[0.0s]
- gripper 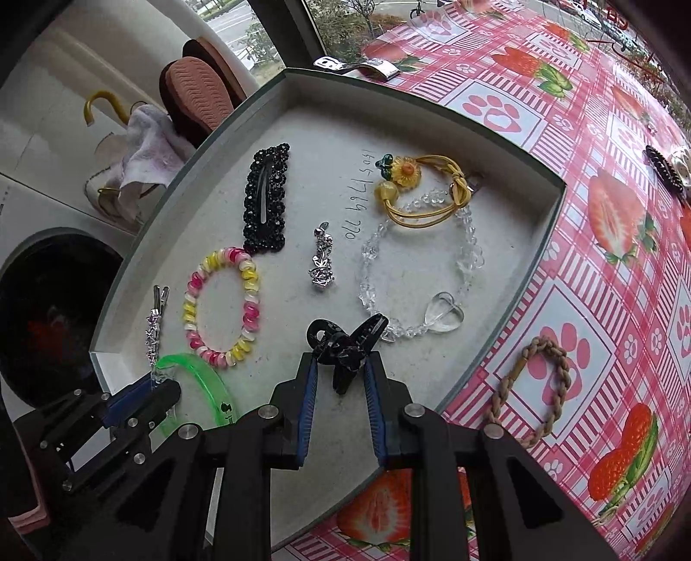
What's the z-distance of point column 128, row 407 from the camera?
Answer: 11.8cm, roughly.
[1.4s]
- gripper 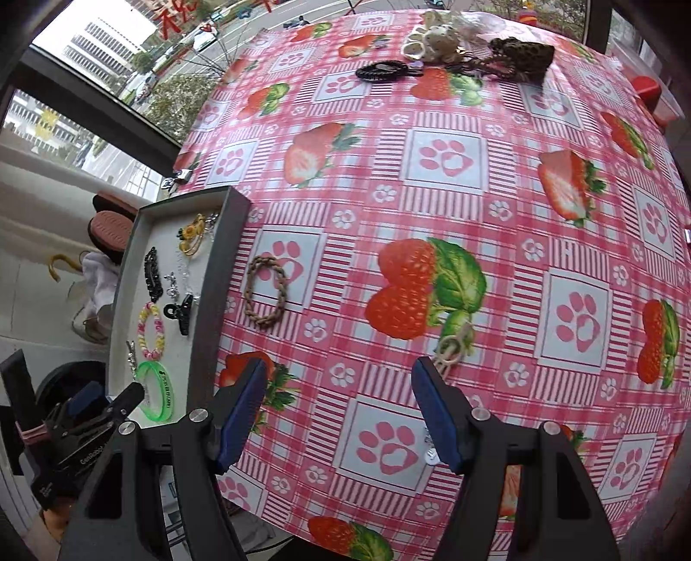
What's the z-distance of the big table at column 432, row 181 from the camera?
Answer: 20.0cm, roughly.
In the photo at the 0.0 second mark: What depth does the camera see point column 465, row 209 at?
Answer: 12.5cm.
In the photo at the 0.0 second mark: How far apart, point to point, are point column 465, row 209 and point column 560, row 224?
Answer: They're about 7.0cm apart.
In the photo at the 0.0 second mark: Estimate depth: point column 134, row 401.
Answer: Roughly 12.4cm from the viewpoint.
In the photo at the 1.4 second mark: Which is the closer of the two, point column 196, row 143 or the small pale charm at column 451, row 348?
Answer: Going with the small pale charm at column 451, row 348.
